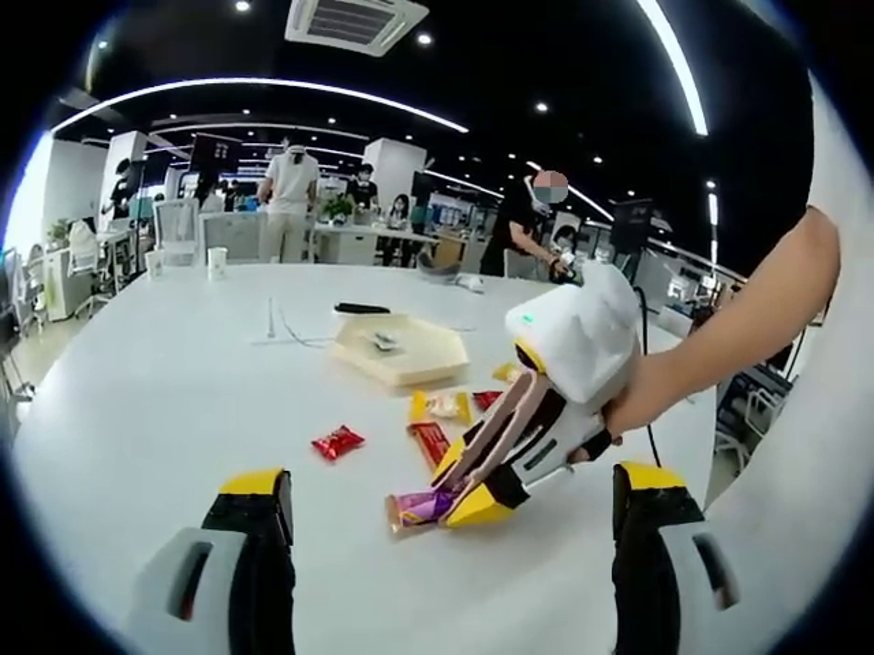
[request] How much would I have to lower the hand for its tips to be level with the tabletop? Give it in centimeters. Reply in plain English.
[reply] The tips are 12.2 cm up.
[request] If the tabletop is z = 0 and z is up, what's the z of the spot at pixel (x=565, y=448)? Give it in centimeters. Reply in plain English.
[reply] It's 10.5 cm up.
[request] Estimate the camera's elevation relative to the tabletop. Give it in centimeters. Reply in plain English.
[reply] The camera is at 21.4 cm.
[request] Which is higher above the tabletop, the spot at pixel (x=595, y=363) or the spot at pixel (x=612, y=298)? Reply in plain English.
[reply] It's the spot at pixel (x=612, y=298).
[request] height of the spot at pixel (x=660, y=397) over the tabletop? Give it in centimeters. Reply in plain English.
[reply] Its height is 14.5 cm.
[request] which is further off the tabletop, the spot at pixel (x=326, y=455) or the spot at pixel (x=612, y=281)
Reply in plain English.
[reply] It's the spot at pixel (x=612, y=281).
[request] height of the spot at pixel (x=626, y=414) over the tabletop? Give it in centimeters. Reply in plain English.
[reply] It's 12.9 cm up.
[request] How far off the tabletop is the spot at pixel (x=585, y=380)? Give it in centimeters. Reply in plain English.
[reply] It's 15.3 cm up.
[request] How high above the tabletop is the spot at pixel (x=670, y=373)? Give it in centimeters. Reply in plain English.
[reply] Its height is 16.2 cm.
